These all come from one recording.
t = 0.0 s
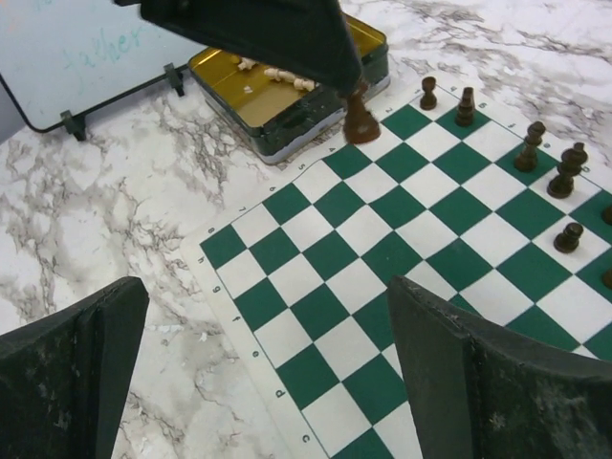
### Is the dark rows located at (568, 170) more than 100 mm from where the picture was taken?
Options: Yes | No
Yes

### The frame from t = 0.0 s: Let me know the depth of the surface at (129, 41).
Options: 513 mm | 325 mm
513 mm

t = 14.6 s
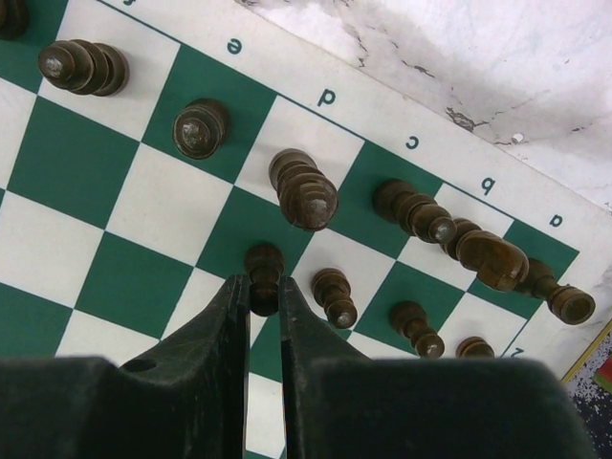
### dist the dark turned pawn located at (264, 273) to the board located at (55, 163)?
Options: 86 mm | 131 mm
86 mm

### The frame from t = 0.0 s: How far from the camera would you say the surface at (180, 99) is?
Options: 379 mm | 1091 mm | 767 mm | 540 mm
540 mm

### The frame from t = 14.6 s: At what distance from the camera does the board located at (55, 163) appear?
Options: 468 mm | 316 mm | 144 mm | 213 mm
144 mm

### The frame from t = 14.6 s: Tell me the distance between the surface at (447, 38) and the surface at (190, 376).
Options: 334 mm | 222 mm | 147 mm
147 mm

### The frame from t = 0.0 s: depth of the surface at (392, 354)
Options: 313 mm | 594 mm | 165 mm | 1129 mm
313 mm

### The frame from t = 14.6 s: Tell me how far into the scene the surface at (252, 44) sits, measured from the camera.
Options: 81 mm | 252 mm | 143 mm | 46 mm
143 mm

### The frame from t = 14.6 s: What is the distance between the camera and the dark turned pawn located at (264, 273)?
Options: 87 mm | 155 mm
155 mm

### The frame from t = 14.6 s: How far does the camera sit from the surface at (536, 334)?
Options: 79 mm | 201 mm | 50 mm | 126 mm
201 mm

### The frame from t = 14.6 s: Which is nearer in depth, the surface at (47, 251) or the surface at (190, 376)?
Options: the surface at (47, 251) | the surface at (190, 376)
the surface at (190, 376)

